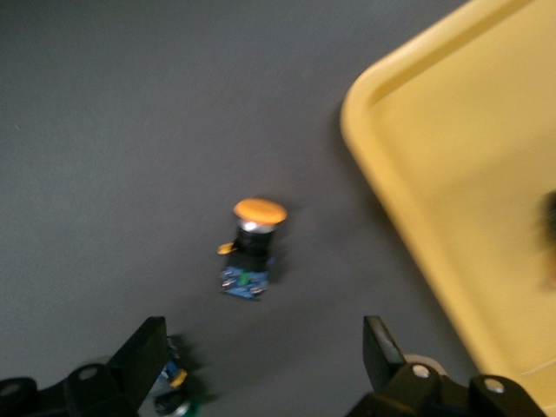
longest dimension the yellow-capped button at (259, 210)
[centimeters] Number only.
4.0

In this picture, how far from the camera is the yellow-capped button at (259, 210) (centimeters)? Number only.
26.2

